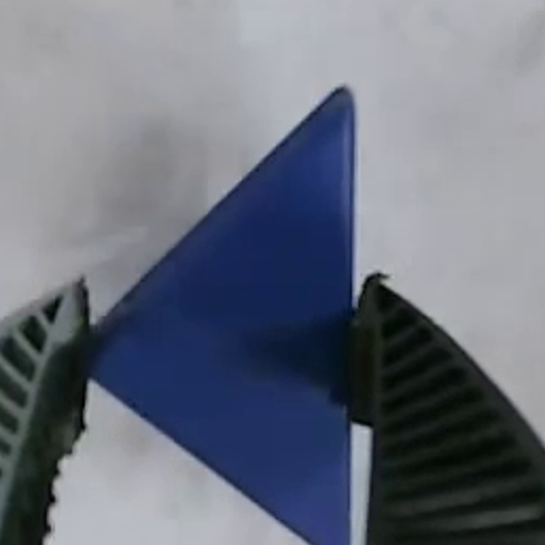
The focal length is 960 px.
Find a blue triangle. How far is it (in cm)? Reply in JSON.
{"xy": [223, 348], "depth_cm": 11.8}
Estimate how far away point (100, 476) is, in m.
0.147
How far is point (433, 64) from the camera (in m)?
0.129
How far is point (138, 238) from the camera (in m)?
0.135
